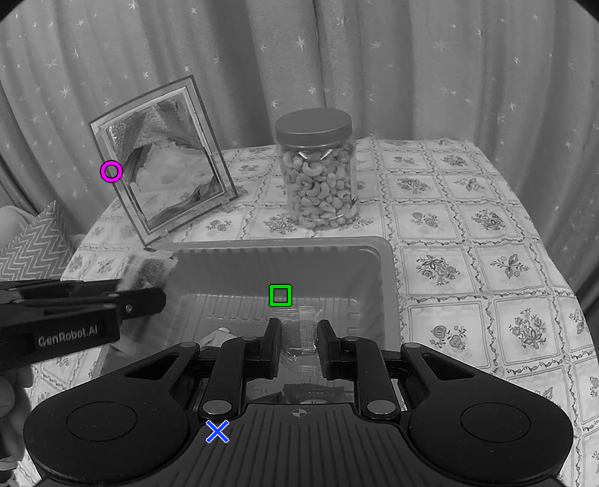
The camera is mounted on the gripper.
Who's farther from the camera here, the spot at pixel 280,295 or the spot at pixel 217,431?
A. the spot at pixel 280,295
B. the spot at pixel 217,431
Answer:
A.
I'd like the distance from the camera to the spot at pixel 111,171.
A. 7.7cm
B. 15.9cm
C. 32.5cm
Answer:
C.
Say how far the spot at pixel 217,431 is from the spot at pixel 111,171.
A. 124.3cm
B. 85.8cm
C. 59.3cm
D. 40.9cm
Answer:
D.
